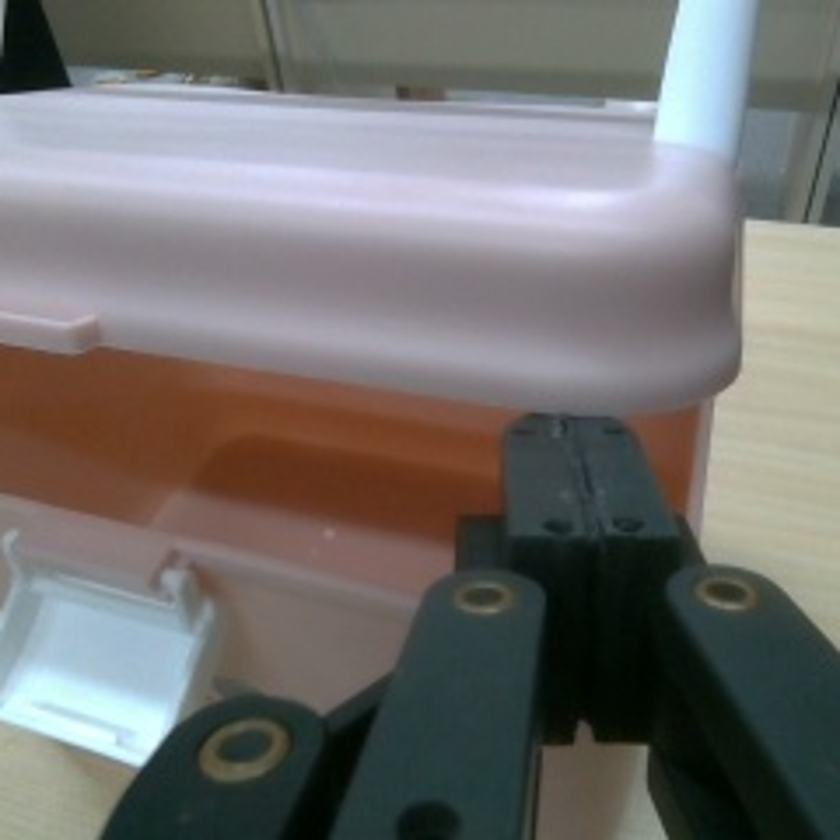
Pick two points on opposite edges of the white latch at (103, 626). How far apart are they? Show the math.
True size ≈ 4.0 cm
Endpoints: (74, 742), (123, 548)
Apparent size = sqrt((123 - 74)^2 + (742 - 548)^2) = 200 px
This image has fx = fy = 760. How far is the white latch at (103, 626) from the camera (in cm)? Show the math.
Depth = focal length * true size / apparent size = 760 * 4.0 / 200 = 15.2 cm
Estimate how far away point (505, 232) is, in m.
0.083
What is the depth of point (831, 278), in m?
0.437
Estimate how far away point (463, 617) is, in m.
0.066
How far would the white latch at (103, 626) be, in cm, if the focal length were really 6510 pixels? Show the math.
Depth = focal length * true size / apparent size = 6510 * 4.0 / 200 = 130.2 cm
